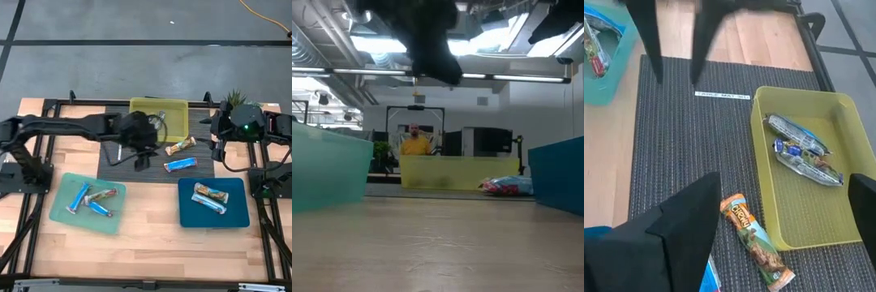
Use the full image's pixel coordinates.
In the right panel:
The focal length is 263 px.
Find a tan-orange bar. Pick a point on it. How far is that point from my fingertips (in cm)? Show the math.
Where the fingertips would meet: pixel (785, 188), depth ≈ 10.9 cm
Tan-orange bar: pixel (754, 237), depth ≈ 34.5 cm
Ahead = object depth − fingertip depth = 34.5 − 10.9 = 23.6 cm
Right of the fingertips ≈ -1.8 cm
Down from the fingertips ≈ 10.6 cm
Distance = √(ahead² + right² + down²) = √(23.6² + (-1.8)² + 10.6²) = 25.9 cm
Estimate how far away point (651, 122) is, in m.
0.41
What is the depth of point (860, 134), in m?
0.45
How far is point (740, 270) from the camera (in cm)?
34.3
